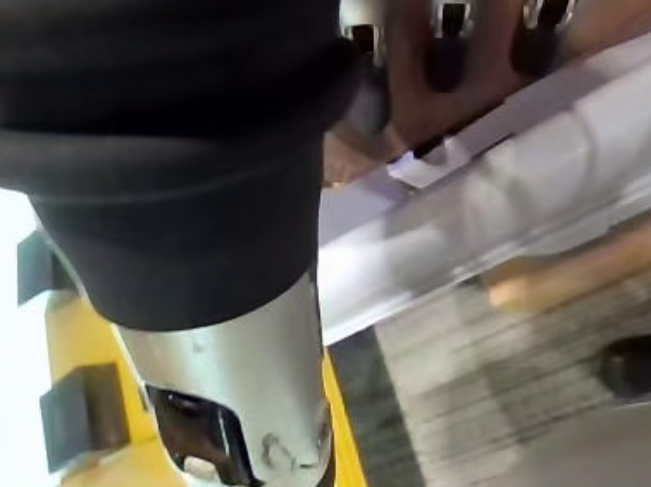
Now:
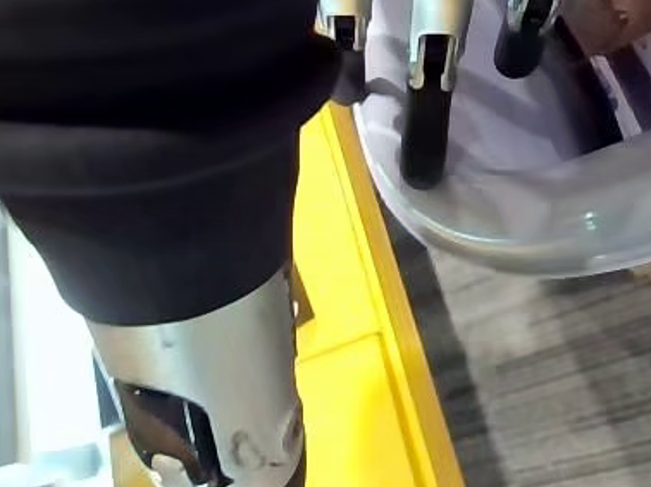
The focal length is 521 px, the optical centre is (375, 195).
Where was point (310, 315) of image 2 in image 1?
hidden
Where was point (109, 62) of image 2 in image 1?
on the gripper
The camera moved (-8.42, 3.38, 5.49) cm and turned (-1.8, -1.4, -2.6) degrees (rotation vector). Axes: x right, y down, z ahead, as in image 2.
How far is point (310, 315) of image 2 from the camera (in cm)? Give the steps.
Same point in image 1: hidden, so can't triangulate
Depth ≈ 50.3 cm
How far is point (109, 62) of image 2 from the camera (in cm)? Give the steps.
Same point in image 1: it moves with the camera, so can't triangulate
Depth ≈ 5.2 cm
